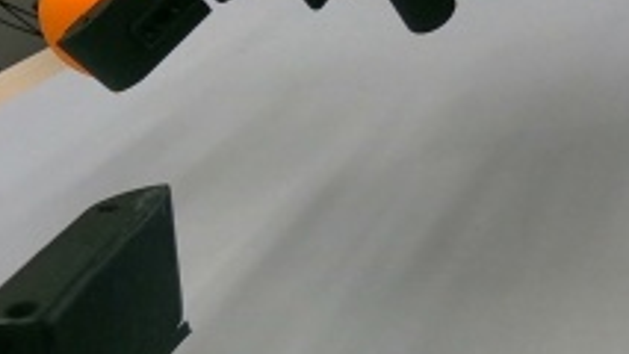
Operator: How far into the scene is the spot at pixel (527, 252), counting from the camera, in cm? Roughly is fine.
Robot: 28 cm.
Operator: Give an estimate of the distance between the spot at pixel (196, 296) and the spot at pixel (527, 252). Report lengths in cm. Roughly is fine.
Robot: Around 15 cm, point to point.
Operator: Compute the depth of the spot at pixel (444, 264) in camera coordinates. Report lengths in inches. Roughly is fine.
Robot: About 11 in.
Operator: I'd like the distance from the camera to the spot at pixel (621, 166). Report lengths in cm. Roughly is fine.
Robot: Estimated at 32 cm.
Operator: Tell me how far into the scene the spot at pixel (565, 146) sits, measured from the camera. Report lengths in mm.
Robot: Depth: 344 mm.
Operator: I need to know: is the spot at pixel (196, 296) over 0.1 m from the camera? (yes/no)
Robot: yes
